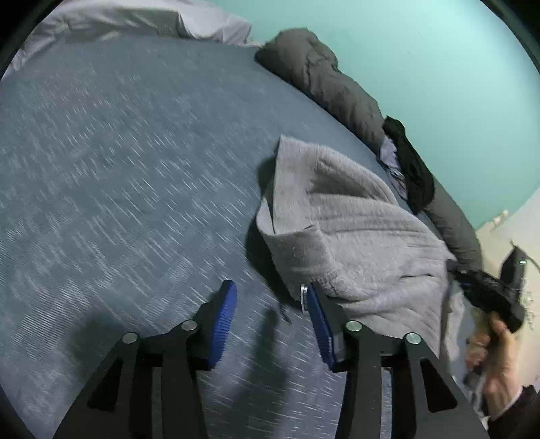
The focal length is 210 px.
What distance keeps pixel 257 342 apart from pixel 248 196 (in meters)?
0.125

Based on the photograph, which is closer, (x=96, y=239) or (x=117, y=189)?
(x=96, y=239)

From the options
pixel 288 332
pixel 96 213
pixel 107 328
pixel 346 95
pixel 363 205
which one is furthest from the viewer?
pixel 346 95

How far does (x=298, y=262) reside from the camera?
0.453 feet

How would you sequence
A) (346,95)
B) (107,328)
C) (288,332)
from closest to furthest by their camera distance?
(107,328)
(288,332)
(346,95)

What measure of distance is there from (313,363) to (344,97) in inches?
30.82

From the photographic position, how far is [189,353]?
0.198ft

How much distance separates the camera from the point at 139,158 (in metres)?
0.137

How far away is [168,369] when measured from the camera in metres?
0.050

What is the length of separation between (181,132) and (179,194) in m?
0.084

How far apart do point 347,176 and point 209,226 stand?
145mm

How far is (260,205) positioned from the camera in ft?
0.611

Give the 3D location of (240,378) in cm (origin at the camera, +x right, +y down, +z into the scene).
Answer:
(-1.8, 8.9, 10.1)

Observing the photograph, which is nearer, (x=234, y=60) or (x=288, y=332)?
(x=288, y=332)

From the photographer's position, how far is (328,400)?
12.0cm

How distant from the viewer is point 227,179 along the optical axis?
184mm

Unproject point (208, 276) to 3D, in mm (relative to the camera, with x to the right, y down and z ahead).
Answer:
(-39, 29, 126)

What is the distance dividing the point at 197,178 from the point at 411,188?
809mm

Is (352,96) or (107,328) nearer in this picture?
(107,328)

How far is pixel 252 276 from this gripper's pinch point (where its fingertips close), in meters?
0.020

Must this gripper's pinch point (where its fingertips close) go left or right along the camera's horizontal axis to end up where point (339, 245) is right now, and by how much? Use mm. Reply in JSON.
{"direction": "right", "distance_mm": 62}

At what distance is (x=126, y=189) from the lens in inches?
4.67

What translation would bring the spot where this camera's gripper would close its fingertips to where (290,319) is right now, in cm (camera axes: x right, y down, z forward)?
(1.6, 3.2, 1.4)

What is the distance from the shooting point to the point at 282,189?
19.3 cm

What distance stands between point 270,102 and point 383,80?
2.865 ft

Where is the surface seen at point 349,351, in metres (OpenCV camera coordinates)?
(0.030, 0.045, 0.064)

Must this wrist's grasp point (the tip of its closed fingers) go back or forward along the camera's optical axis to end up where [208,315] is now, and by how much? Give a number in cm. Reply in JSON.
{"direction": "back", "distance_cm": 4.9}
